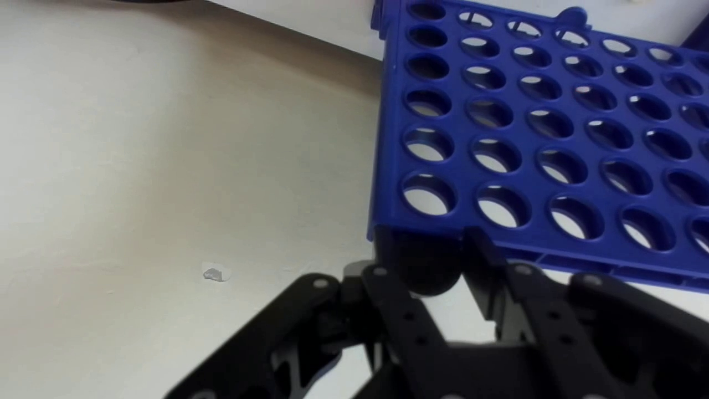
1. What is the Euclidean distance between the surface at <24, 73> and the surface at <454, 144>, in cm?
approximately 32.6 centimeters
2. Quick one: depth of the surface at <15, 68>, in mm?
approximately 308 millimeters
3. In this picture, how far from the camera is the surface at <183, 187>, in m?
approximately 0.301 meters
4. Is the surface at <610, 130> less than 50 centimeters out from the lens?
yes
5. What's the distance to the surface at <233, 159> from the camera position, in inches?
approximately 12.9 inches
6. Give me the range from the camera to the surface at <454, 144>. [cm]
approximately 20.3 centimeters
